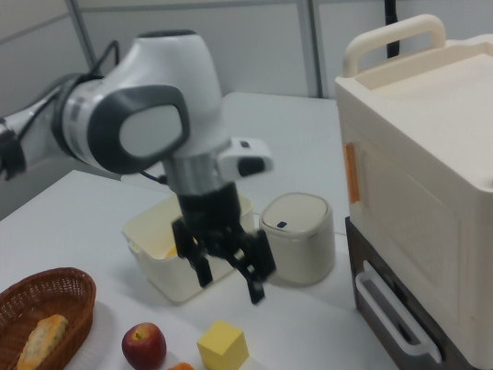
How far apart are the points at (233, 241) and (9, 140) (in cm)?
28.1
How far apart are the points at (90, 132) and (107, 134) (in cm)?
1.8
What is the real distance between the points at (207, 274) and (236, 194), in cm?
15.2
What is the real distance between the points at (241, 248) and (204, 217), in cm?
8.2
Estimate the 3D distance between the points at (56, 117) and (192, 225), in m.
0.20
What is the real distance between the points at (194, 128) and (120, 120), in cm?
9.7
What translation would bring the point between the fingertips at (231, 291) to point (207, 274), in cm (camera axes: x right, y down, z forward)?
-3.4, -1.9, 2.3
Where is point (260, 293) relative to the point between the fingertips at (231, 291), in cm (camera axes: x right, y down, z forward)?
3.4, -0.6, -4.6
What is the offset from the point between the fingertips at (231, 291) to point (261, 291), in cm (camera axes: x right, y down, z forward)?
3.6, -0.8, -4.5
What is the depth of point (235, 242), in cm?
68.0
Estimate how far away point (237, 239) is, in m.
0.68
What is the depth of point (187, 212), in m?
0.67
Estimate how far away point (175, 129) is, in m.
0.57
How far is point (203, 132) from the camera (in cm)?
61.4
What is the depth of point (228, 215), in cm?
66.6
